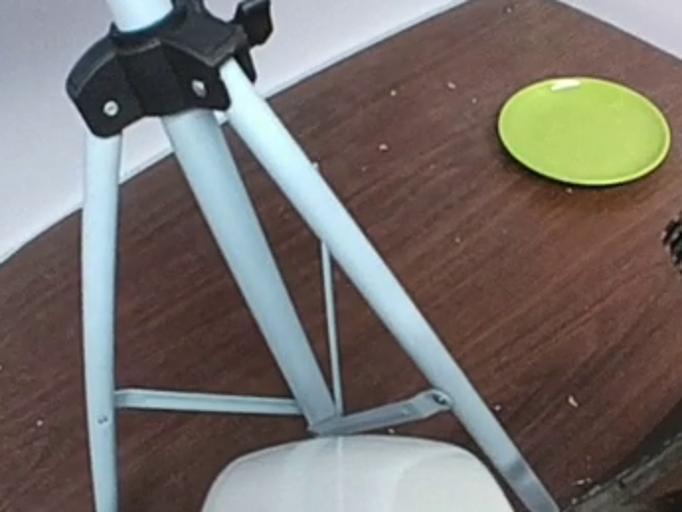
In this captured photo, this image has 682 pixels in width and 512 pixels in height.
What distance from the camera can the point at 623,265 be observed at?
46.6 cm

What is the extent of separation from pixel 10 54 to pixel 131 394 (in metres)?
0.396

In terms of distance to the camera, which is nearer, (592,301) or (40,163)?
(592,301)

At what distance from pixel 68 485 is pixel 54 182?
32.6 centimetres

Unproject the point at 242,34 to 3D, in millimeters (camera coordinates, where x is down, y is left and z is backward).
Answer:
(-71, 32, -204)

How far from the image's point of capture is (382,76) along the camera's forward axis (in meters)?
0.687

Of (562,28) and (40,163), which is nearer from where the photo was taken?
(40,163)

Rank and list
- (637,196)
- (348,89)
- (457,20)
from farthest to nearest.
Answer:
1. (457,20)
2. (348,89)
3. (637,196)

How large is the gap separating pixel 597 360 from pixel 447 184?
0.205 metres

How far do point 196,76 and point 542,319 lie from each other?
0.326 metres

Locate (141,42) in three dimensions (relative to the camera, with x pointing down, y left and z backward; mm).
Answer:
(-67, 62, -196)

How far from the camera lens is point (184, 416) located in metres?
0.452

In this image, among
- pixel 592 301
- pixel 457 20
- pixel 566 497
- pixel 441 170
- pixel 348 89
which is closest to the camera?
pixel 566 497

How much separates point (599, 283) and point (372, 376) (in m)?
0.179

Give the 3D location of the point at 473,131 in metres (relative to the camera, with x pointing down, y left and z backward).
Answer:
(-0.116, -0.120, -0.599)

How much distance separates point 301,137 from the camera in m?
0.639

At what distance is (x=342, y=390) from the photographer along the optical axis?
441 mm

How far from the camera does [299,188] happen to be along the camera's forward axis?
8.64 inches

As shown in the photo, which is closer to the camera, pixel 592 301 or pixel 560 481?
pixel 560 481

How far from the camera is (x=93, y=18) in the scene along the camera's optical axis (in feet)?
1.880

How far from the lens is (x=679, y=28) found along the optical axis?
689 mm

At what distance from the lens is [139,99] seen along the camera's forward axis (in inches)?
8.17

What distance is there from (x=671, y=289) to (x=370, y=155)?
28.7 centimetres
